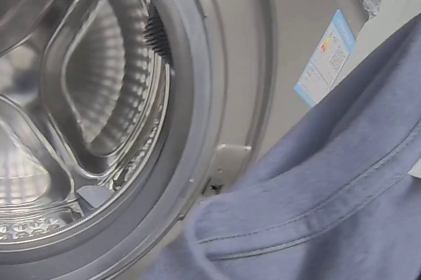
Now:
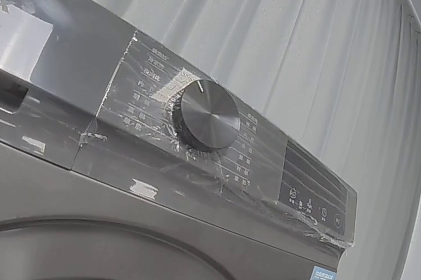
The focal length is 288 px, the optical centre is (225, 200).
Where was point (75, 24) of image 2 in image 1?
out of view
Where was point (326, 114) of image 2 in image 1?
out of view
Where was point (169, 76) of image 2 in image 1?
out of view
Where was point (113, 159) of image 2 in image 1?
out of view
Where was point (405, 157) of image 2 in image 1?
hidden
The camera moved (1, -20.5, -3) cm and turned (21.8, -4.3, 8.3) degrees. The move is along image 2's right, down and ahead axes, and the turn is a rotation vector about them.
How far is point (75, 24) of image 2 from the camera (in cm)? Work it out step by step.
Same point in image 1: out of view, so can't triangulate
Depth: about 16.7 cm
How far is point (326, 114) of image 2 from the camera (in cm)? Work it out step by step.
Same point in image 1: out of view, so can't triangulate
Depth: about 123.9 cm
